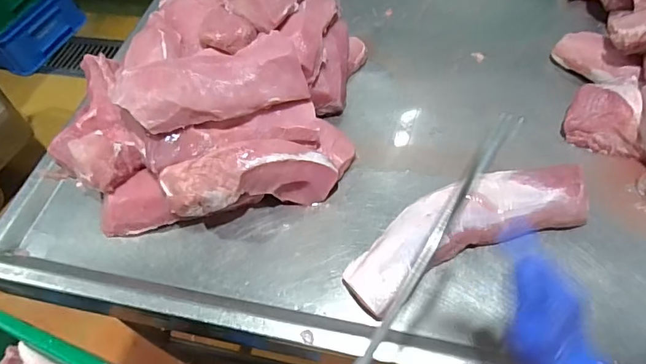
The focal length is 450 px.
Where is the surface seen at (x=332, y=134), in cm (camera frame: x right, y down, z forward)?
(1.7, -8.7, 81.2)

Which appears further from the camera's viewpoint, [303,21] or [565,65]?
[565,65]

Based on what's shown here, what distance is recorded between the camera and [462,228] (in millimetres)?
676

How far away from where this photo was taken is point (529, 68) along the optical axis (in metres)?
0.92

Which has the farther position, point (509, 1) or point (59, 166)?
point (509, 1)

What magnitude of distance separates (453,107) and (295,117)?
0.33 metres

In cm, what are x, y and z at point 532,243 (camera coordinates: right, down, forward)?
(32.5, 9.6, 69.1)

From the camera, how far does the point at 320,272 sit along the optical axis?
69.7 cm

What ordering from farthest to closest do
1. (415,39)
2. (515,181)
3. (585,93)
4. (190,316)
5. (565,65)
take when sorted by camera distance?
1. (415,39)
2. (565,65)
3. (585,93)
4. (515,181)
5. (190,316)

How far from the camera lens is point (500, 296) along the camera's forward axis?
25.94 inches

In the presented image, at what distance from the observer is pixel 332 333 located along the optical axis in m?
0.62

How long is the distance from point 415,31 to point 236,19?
1.395 feet

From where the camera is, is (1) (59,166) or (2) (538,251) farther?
(1) (59,166)

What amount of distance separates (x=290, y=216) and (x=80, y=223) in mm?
372

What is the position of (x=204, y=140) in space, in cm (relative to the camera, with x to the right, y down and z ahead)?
(-19.1, -6.7, 71.9)

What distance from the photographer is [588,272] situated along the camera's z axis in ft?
2.22

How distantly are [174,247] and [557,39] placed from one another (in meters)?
0.89

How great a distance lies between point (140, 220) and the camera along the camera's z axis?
0.74 metres

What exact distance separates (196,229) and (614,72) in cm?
81.9

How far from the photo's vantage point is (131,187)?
0.75m

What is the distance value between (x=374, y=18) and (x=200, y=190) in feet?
2.05

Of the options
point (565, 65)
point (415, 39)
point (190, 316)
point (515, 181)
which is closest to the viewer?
point (190, 316)

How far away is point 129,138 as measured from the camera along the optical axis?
0.77 metres
